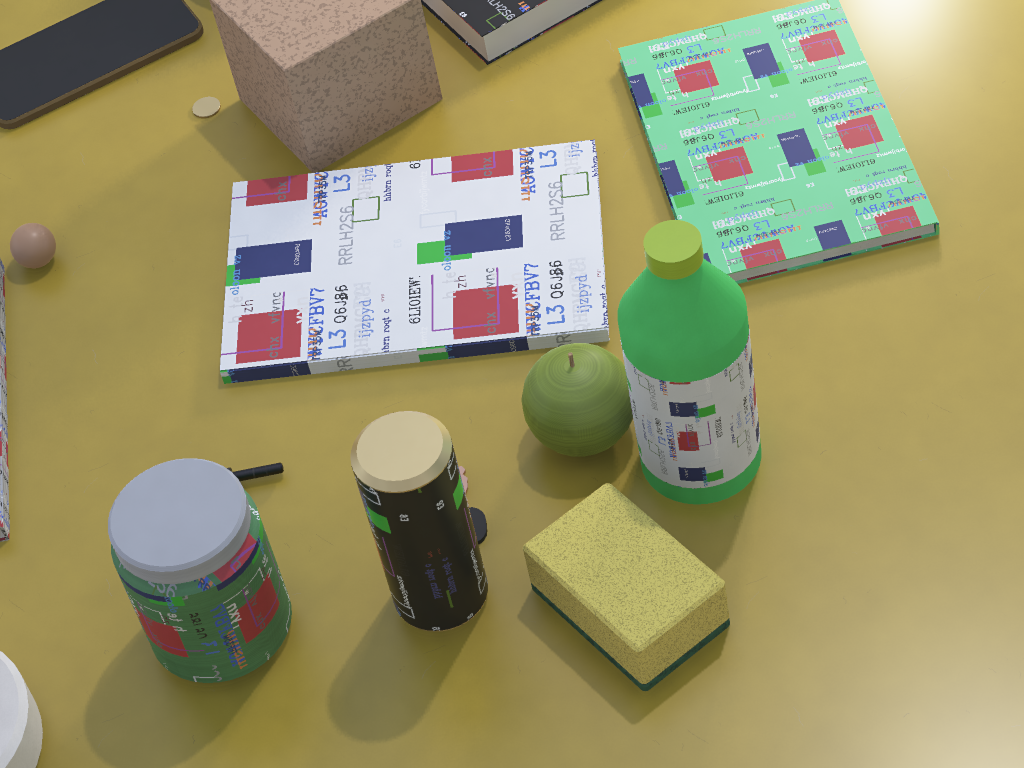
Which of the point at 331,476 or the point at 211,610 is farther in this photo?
the point at 331,476

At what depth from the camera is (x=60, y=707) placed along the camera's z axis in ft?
4.422

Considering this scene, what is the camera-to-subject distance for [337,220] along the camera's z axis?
5.065 feet

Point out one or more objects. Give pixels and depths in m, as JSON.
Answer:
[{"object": "book", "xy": [414, 263], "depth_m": 1.510}, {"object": "bottle", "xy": [689, 371], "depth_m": 1.288}]

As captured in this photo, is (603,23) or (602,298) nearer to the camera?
(602,298)

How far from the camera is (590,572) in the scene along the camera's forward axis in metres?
1.306

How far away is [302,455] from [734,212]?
0.997 feet

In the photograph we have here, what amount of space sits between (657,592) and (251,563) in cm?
21.4

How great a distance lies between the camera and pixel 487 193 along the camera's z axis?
154.1cm

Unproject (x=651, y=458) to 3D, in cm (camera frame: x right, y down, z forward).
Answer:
(7.8, 4.1, 136.3)

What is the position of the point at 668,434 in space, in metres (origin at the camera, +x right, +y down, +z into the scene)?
(0.085, 0.027, 1.333)

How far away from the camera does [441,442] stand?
1.256 m

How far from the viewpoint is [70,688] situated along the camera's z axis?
1.355m

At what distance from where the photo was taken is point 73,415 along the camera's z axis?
1485 mm

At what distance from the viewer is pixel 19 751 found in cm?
129.9

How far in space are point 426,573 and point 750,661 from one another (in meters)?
0.178

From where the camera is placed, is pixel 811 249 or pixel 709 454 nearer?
pixel 709 454

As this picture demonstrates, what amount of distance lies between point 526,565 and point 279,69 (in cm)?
37.2
